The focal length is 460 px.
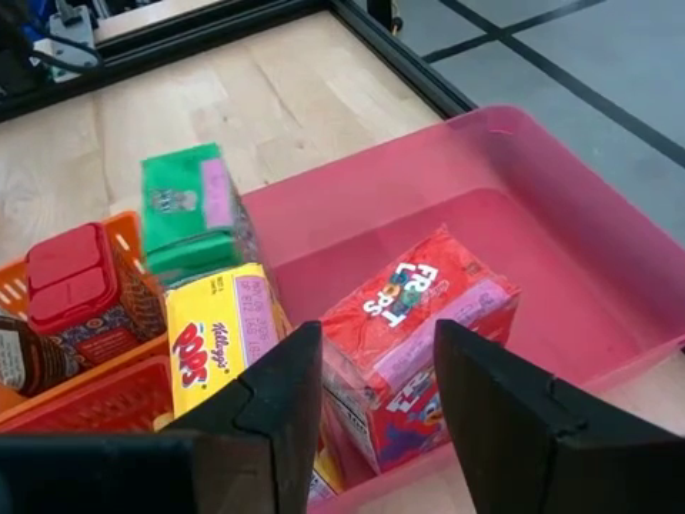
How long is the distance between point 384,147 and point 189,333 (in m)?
0.188

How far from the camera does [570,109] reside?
160.3cm

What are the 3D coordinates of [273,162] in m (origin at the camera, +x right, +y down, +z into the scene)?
(-0.061, -0.083, 0.407)

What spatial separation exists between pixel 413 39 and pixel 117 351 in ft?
6.860

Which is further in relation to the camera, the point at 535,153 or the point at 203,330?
the point at 535,153

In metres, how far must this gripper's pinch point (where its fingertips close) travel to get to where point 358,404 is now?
0.055

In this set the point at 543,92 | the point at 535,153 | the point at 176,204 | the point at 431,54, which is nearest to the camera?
the point at 176,204

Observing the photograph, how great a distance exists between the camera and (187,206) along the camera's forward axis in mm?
210

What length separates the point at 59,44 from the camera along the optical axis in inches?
21.17

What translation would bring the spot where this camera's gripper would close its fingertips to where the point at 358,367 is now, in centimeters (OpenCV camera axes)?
(-0.3, 1.6, 4.0)

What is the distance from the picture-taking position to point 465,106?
39.5 cm

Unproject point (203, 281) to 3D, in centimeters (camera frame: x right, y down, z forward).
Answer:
(-5.3, 0.9, 17.3)

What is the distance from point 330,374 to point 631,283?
206mm

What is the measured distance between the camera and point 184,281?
0.196 metres

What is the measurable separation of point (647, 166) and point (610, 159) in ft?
0.333

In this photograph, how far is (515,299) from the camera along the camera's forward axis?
168 mm

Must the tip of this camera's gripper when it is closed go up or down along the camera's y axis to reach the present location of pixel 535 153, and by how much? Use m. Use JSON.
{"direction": "up", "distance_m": 0.087}

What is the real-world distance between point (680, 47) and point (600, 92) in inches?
16.54

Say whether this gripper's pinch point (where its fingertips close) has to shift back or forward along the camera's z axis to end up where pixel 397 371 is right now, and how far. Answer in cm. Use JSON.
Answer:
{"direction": "forward", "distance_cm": 3.9}

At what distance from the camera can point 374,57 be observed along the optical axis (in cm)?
48.8

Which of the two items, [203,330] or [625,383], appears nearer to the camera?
[203,330]

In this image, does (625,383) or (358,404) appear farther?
(625,383)

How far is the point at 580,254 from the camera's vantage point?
29.9 cm

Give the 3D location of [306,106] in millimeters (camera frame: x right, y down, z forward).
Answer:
(-36, -147, 451)

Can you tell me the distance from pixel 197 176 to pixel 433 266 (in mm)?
124

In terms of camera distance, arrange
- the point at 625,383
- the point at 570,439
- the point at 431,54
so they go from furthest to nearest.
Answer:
the point at 431,54 > the point at 625,383 > the point at 570,439

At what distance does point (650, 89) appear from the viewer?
162.3 centimetres
